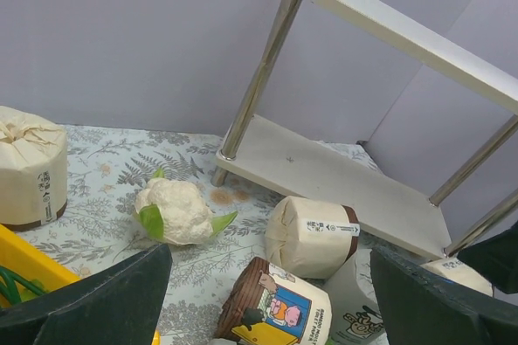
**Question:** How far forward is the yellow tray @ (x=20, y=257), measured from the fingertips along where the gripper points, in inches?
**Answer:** 4.2 in.

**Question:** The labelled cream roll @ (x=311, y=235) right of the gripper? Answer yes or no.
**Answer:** Yes.

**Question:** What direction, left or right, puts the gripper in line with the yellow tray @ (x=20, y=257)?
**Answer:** Left.

